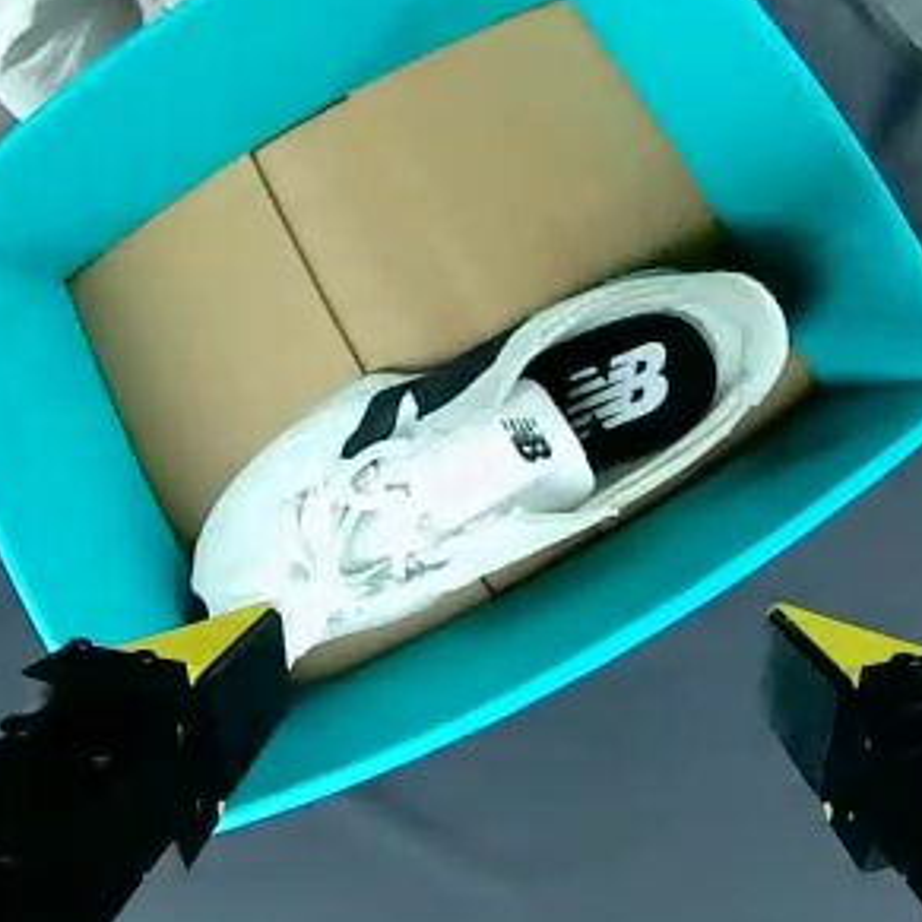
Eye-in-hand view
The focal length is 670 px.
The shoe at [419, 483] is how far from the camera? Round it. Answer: around 10in
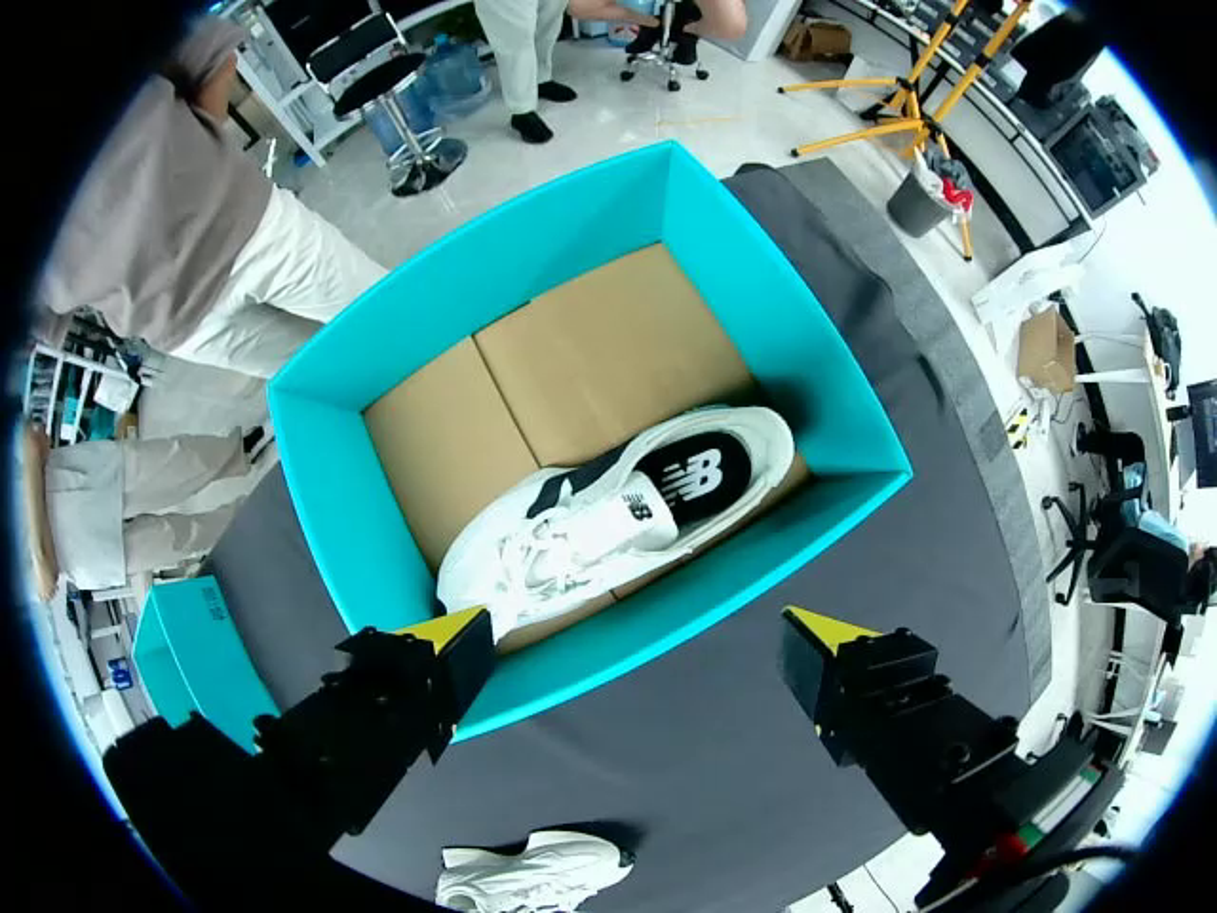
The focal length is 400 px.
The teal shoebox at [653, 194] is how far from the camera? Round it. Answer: around 11in
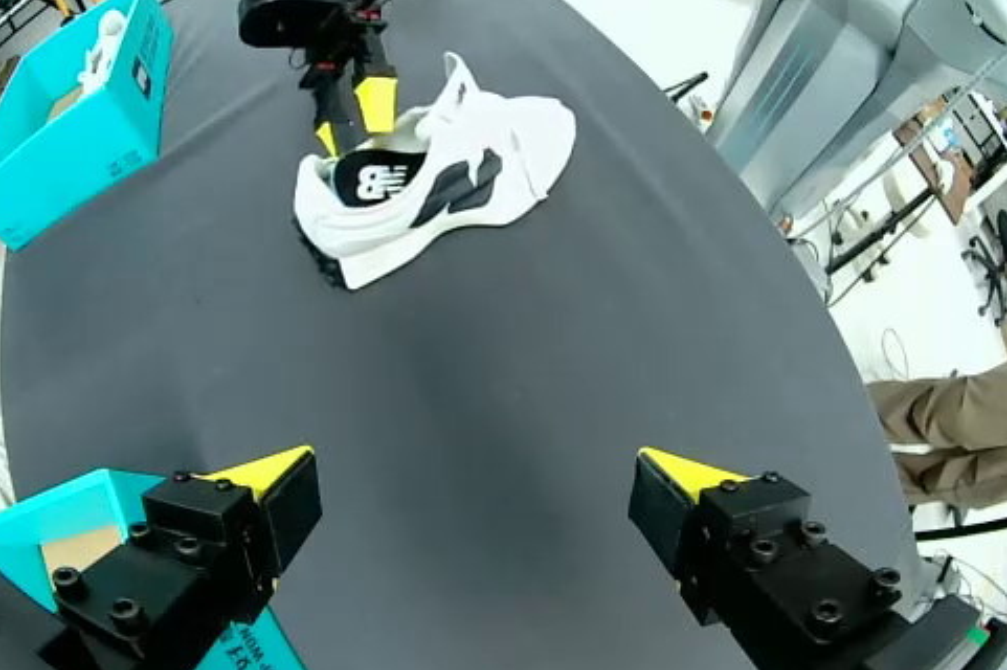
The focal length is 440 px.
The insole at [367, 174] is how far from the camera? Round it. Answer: around 13in
